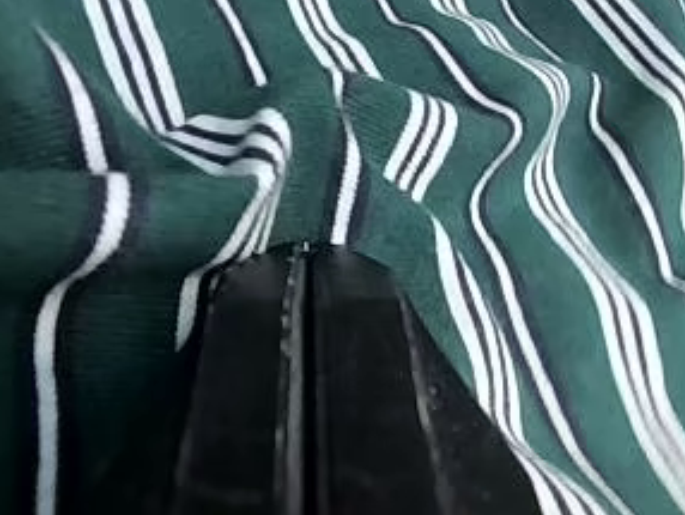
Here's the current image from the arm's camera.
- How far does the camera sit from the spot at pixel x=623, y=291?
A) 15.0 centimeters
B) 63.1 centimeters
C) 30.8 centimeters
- A
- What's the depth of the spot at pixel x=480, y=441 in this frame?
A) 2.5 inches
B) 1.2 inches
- A
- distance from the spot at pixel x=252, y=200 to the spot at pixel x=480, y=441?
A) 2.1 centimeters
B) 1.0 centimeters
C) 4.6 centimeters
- C
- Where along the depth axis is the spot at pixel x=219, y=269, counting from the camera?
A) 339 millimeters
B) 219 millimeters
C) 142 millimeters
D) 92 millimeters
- D
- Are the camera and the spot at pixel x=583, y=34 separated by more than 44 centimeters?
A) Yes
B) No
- B
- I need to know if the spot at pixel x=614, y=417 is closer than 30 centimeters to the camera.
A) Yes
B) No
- A
